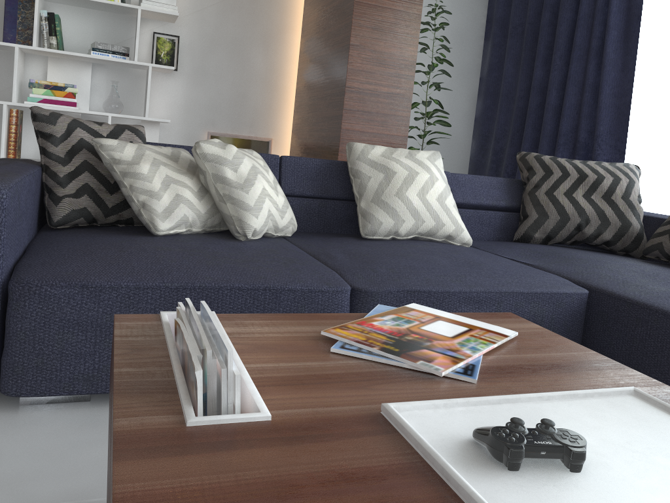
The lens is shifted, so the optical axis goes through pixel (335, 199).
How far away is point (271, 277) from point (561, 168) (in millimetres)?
1774

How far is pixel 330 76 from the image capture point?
3.71 m

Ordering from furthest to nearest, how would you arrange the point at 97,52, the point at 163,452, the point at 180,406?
the point at 97,52
the point at 180,406
the point at 163,452

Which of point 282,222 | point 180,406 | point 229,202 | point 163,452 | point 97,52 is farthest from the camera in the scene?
point 97,52

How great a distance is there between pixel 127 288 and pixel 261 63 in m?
3.34

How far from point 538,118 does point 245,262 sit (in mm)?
3279

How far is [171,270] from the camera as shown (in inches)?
56.5

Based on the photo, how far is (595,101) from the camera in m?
3.81

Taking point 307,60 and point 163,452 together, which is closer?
point 163,452

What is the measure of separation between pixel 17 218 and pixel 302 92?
118 inches

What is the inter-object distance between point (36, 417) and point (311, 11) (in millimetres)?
3487

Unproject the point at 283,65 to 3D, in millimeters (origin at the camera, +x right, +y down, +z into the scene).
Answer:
(-399, -1040, 4489)

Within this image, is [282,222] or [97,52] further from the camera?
[97,52]

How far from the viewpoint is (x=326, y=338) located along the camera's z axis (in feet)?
3.10

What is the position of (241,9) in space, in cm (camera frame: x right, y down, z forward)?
(-70, -142, 433)

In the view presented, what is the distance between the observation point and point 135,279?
53.1 inches

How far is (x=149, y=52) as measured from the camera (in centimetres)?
414

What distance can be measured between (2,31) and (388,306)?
3741 millimetres

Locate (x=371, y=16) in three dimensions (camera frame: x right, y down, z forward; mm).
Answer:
(218, -1096, 3463)

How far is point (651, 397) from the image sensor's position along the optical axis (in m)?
0.80

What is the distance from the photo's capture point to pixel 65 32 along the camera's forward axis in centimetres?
393

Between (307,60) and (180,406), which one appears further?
(307,60)

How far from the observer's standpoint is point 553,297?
1771 millimetres
